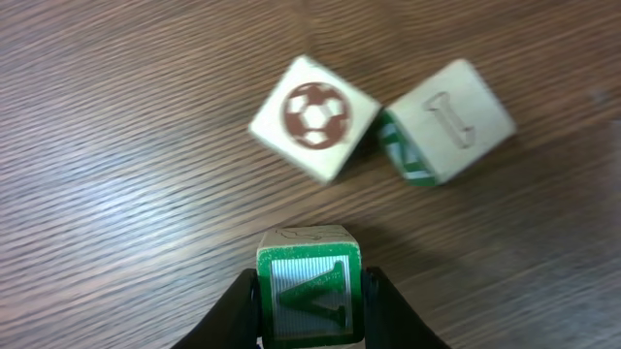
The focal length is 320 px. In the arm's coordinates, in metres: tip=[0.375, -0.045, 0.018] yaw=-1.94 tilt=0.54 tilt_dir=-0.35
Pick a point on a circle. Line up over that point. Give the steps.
Circle: at (315, 106)
Where the gripper would land: (307, 286)
Offset right in the picture ≈ 0.002 m
Offset up in the picture ≈ 0.056 m
Picture right, in the arm's axes = (cos(yaw), sin(yaw)) = (cos(-1.94), sin(-1.94)) = (-0.361, -0.933)
Picture up, in the arm's axes = (-sin(yaw), cos(yaw)) = (0.933, -0.361)
Move = offset right · picture right + offset up · picture up = 0.002 · (-0.361, -0.933) + 0.056 · (0.933, -0.361) = (0.052, -0.022) m
New position = tip + move = (0.375, -0.045) + (0.052, -0.022) = (0.427, -0.067) m
Distance to move = √(0.052² + (-0.022)²) = 0.056 m
Already lined up (within 0.02 m)? 0.056 ≥ 0.02, so no
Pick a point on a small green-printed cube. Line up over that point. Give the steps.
Small green-printed cube: at (449, 121)
Where the gripper would land: (307, 286)
Offset right in the picture ≈ 0.044 m
Offset up in the picture ≈ 0.051 m
Picture right, in the arm's axes = (cos(yaw), sin(yaw)) = (cos(-1.94), sin(-1.94)) = (-0.361, -0.933)
Picture up, in the arm's axes = (-sin(yaw), cos(yaw)) = (0.933, -0.361)
Move = offset right · picture right + offset up · picture up = 0.044 · (-0.361, -0.933) + 0.051 · (0.933, -0.361) = (0.032, -0.059) m
New position = tip + move = (0.375, -0.045) + (0.032, -0.059) = (0.407, -0.104) m
Distance to move = √(0.032² + (-0.059)²) = 0.067 m
Already lined up (within 0.02 m)? 0.067 ≥ 0.02, so no
